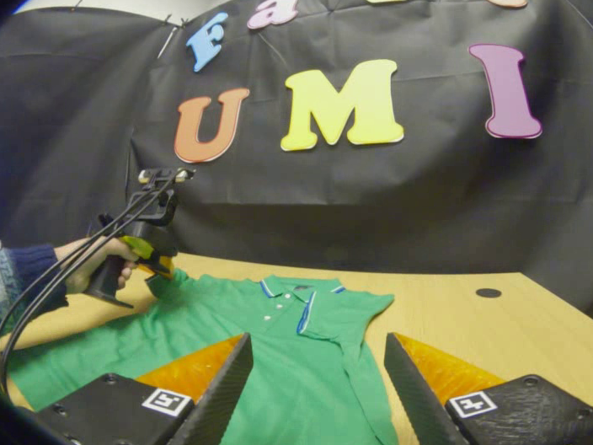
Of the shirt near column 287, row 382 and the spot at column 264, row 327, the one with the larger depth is the spot at column 264, row 327.
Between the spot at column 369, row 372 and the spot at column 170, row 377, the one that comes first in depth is the spot at column 170, row 377.
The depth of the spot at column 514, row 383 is 2 inches.
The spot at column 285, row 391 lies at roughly 9 inches from the camera.
